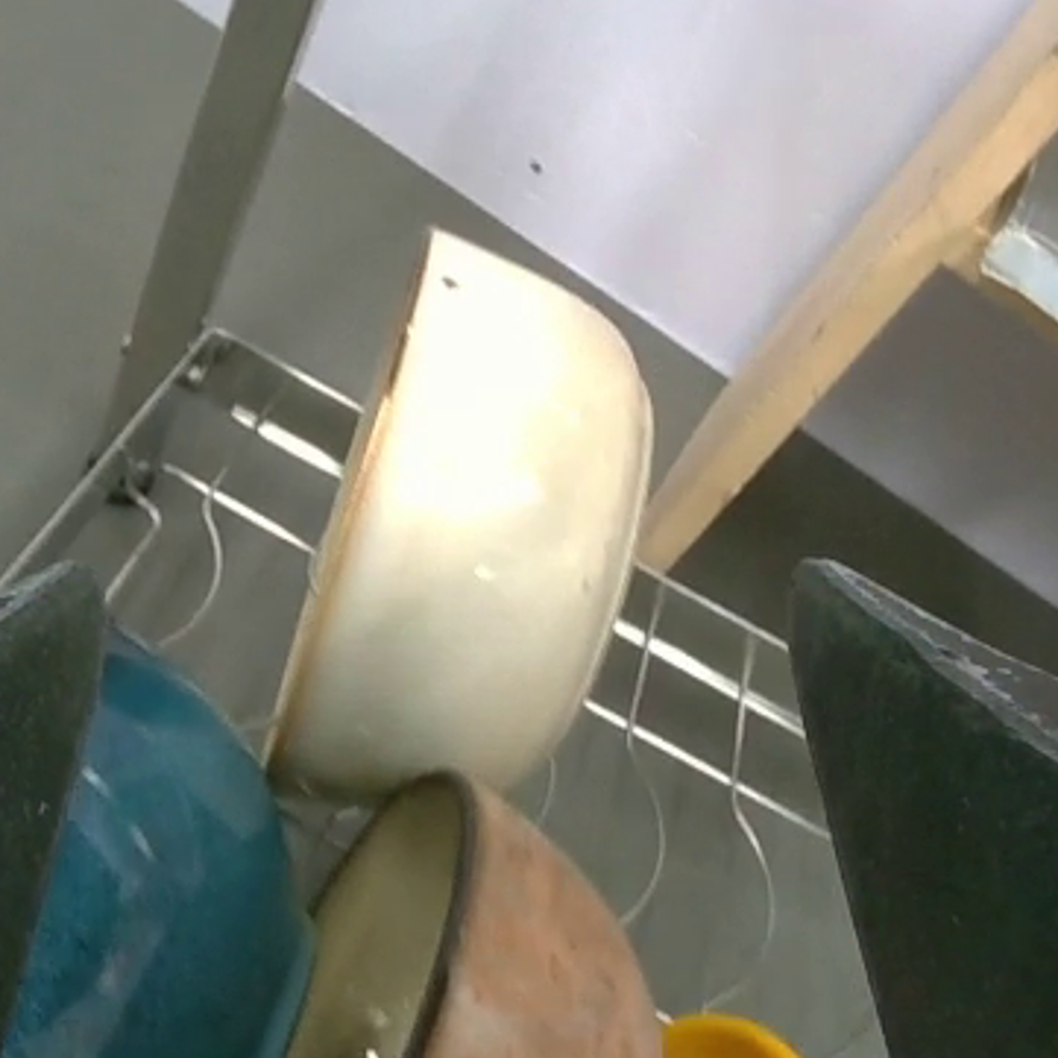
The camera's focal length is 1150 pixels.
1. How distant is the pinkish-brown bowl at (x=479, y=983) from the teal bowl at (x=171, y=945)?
About 48 mm apart.
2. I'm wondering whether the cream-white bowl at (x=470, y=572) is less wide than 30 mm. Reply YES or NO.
NO
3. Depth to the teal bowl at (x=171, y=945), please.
I'd say 174 mm.
